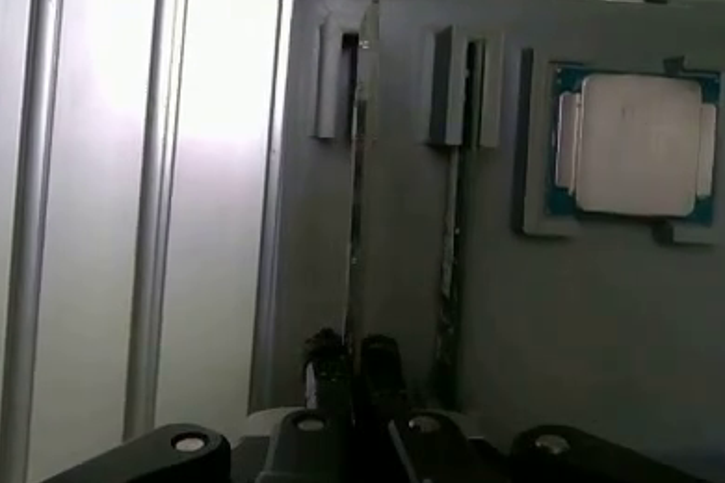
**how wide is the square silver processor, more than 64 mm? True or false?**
False.

